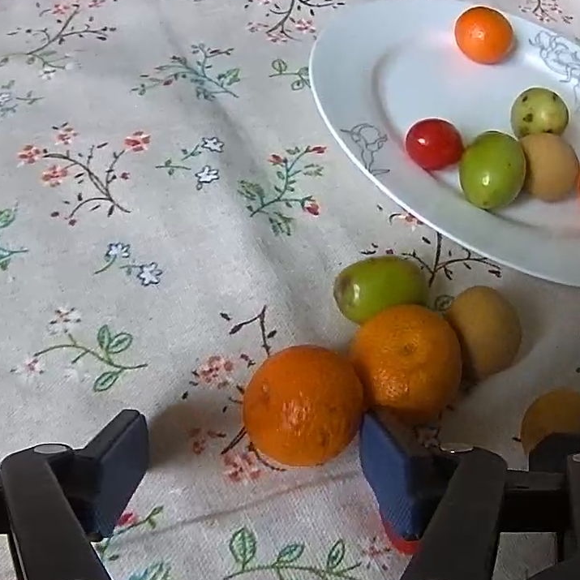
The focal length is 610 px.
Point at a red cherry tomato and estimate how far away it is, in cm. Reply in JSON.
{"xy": [434, 141], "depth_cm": 22.5}
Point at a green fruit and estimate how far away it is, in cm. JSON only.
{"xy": [492, 167], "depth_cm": 21.5}
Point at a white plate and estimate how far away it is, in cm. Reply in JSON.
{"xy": [388, 65], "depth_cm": 28.3}
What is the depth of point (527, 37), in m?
0.315
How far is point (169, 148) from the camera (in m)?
0.238
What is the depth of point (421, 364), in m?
0.162
